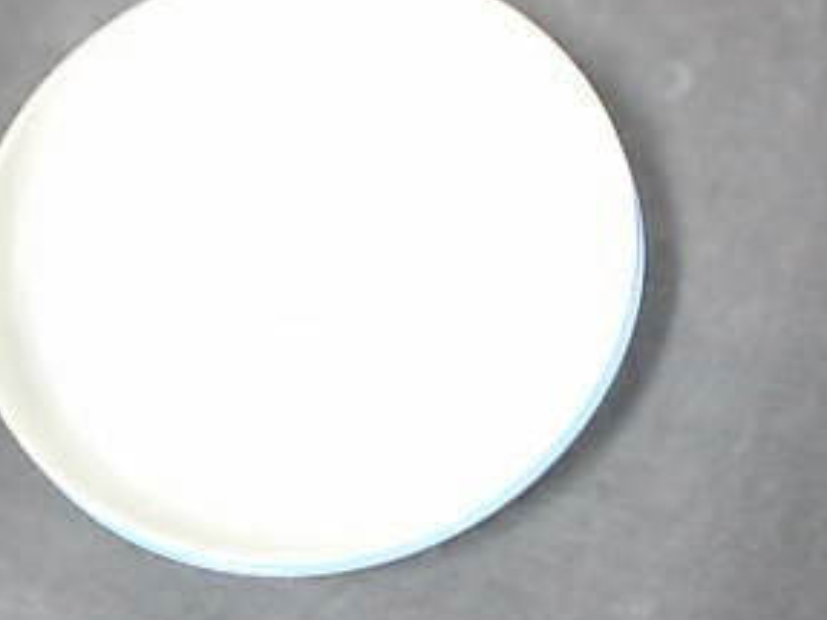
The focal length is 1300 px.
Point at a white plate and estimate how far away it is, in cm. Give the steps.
Position in the image: (306, 266)
Opposite edges: (6, 427), (605, 105)
Span in the image = sqrt((605 - 6)^2 + (427 - 105)^2) = 680 px
Real span: about 20.5 cm
Distance = focal length * real span / span in the image = 1300 * 20.5 / 680 = 39.2 cm
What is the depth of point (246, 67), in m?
0.447
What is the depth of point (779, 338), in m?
0.377
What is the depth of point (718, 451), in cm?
36.7
